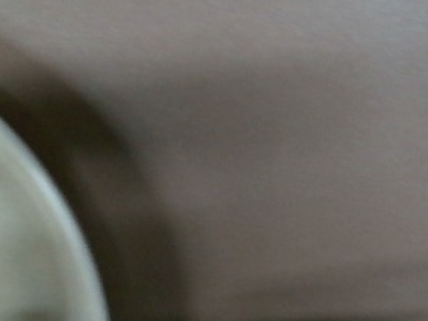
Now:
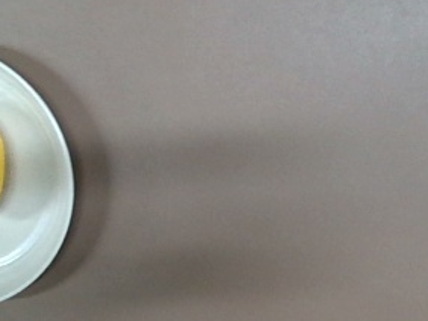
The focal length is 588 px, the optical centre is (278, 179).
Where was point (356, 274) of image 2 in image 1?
out of view
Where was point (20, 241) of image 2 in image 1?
out of view
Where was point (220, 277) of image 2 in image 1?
out of view
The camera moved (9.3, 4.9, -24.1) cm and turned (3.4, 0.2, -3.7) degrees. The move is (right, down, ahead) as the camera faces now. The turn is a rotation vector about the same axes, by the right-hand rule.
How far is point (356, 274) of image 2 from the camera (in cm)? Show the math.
In image 1: out of view, so can't triangulate
Depth by eye ≈ 44.0 cm
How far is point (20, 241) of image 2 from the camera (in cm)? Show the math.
In image 1: out of view, so can't triangulate
Depth by eye ≈ 44.5 cm
